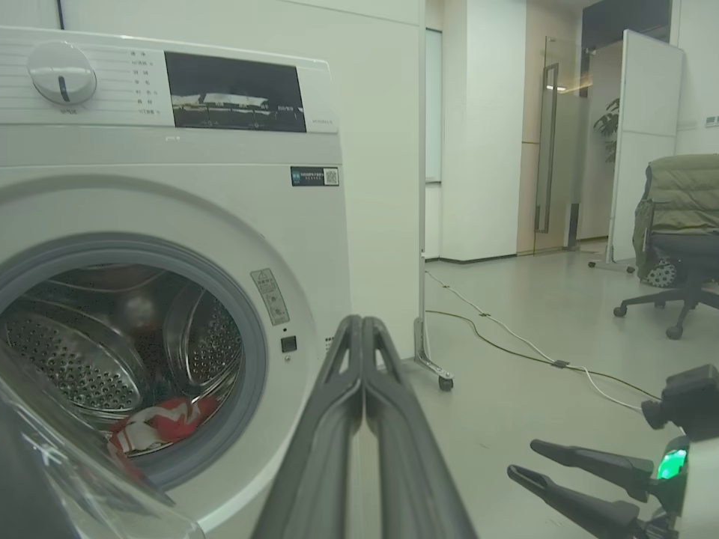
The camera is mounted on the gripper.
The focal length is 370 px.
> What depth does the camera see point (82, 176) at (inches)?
13.5 in
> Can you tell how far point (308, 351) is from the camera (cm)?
51.1 cm
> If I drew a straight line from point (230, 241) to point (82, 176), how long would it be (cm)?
15.8 cm
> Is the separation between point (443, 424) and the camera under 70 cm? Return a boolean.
False
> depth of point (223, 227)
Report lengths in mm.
433 mm
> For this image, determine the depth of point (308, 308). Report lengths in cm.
49.8 cm
